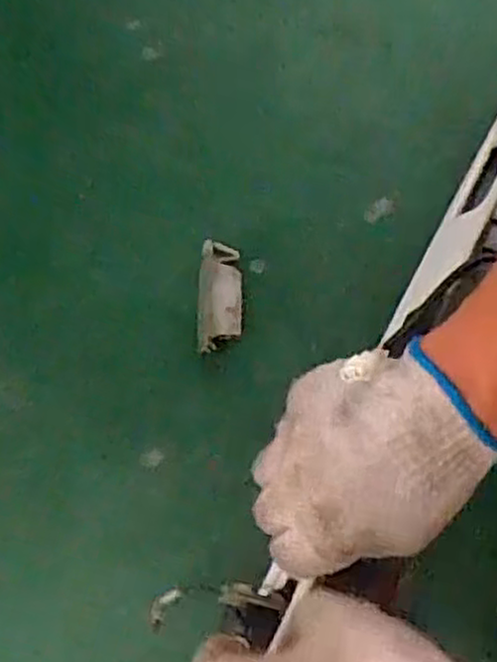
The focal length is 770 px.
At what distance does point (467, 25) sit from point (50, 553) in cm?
47.6

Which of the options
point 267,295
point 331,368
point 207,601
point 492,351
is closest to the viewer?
point 492,351

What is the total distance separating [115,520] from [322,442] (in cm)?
20.2

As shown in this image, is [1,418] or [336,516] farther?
[1,418]

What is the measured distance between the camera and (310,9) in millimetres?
579

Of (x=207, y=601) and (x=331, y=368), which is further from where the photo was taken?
(x=207, y=601)

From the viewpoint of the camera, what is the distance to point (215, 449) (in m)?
0.504

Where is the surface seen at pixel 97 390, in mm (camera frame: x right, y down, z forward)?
(-101, 40, 515)

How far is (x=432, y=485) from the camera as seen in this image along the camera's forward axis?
1.140 feet

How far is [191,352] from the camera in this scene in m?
0.512

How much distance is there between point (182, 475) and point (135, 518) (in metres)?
0.041

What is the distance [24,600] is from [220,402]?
0.588ft

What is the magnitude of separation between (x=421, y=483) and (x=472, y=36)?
0.378m

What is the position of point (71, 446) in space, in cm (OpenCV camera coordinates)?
(-11.8, 7.7, 51.2)

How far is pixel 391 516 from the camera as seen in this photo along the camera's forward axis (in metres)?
0.346

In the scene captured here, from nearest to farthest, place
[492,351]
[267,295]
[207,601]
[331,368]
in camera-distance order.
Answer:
[492,351]
[331,368]
[207,601]
[267,295]

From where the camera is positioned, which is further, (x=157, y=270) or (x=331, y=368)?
(x=157, y=270)

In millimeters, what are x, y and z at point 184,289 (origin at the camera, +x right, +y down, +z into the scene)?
(-44, -28, 523)

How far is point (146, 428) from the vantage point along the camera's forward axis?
510mm

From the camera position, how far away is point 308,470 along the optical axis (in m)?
0.354

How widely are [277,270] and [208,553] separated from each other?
0.198 metres

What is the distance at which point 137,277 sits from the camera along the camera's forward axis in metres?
0.536

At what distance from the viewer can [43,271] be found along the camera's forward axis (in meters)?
0.542
